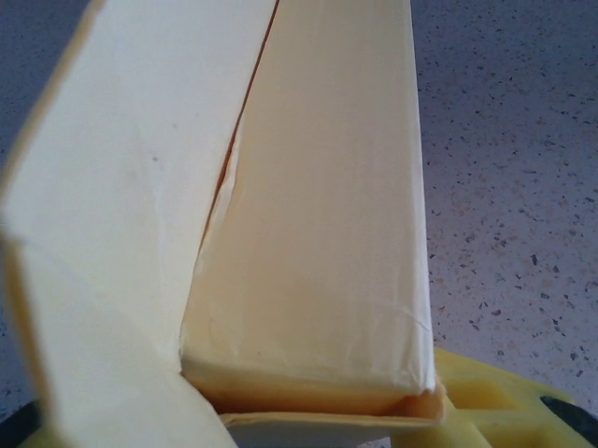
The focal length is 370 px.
**Question:** Find the distance between the box at pixel (x=318, y=234) and the camera. I need it in m.
**Answer:** 0.078 meters.

**Question:** Seen from the camera, which is farther off, the surface at (x=532, y=303) or the surface at (x=526, y=33)?
**Answer:** The surface at (x=526, y=33).

**Question:** Depth difference? the surface at (x=19, y=101) vs. the surface at (x=395, y=116). I need it in m.
**Answer:** 0.196 meters.

**Question:** Distance from camera to the surface at (x=369, y=175): does it exceed 0.2 meters?
**Answer:** No.

**Question:** Between the box at pixel (x=318, y=234) and the surface at (x=532, y=303), what's the distance? I need it in m.
**Answer:** 0.127 meters.

**Question:** what depth is the surface at (x=392, y=252) at
I need it in m.
**Answer:** 0.076 meters.

